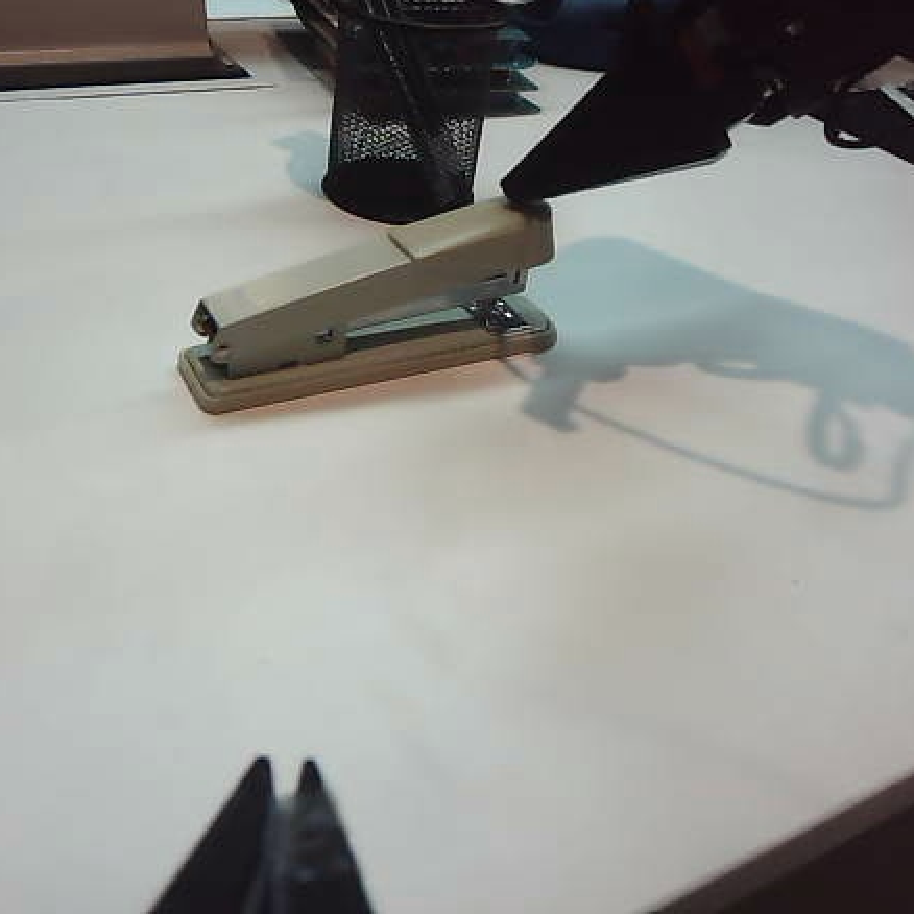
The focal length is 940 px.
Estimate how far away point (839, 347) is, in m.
0.43
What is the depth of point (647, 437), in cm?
36.1
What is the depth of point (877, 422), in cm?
38.3
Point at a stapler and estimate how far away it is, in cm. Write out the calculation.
Pixel: (420, 299)
Endpoints: (357, 247), (382, 378)
Size in the image = √((382 - 357)² + (378 - 247)²) = 133 px
Real size ≈ 5.2 cm
Depth = focal length · real size / size in the image = 940 · 5.2 / 133 = 36.8 cm
